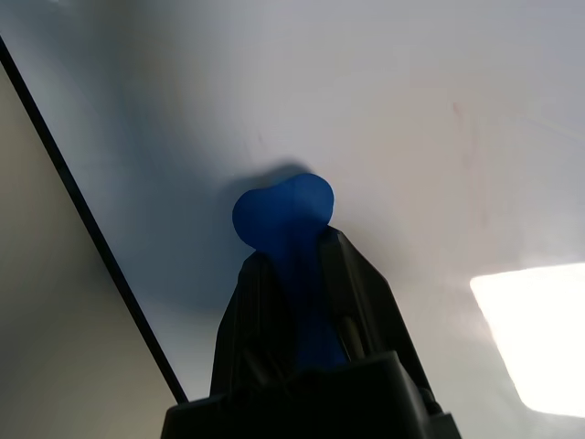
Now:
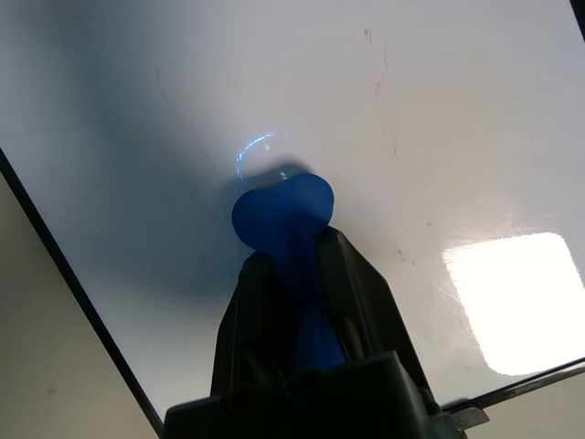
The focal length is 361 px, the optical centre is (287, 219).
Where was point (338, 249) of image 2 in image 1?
on the gripper
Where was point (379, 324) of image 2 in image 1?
on the gripper
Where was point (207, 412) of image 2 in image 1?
on the gripper
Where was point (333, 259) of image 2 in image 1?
on the gripper
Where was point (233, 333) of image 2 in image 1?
on the gripper
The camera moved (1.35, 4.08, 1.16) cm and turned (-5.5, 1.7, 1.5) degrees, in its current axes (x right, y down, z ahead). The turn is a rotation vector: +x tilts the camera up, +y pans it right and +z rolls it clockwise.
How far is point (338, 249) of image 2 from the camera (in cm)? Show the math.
Match in image 1: it moves with the camera, so can't triangulate
Depth by eye ≈ 11.3 cm
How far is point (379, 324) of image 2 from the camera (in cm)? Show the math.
Match in image 1: it moves with the camera, so can't triangulate
Depth by eye ≈ 8.7 cm
